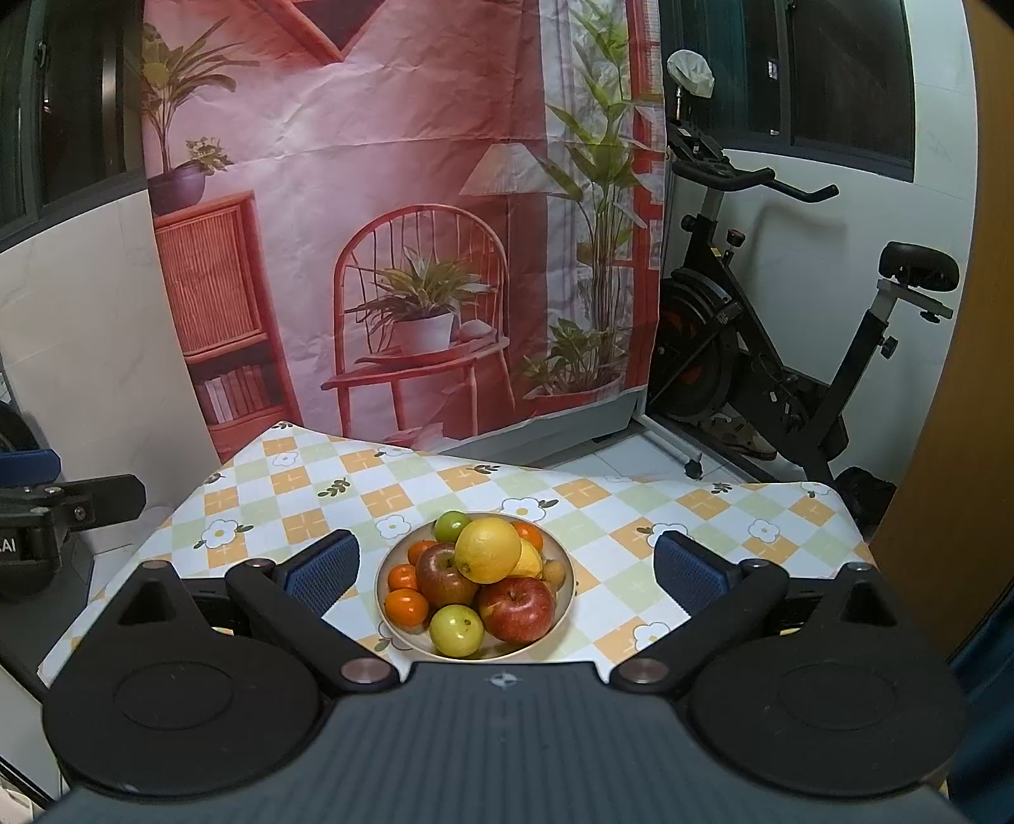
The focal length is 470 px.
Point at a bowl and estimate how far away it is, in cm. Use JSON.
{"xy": [417, 636], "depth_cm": 40.6}
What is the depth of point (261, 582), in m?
0.08
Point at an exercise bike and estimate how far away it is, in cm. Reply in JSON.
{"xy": [716, 355], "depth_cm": 130.3}
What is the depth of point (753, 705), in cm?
4.5
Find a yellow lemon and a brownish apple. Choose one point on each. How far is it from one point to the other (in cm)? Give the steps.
Yellow lemon: at (487, 547), depth ≈ 38.8 cm
Brownish apple: at (515, 608), depth ≈ 37.4 cm
Difference in the image plane ≈ 5.5 cm
Depth difference = 38.8 − 37.4 = 1.4 cm
Distance = √(difference in the image plane² + depth difference²) = √(5.5² + 1.4²) = 5.7 cm
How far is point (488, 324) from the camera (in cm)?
112.1
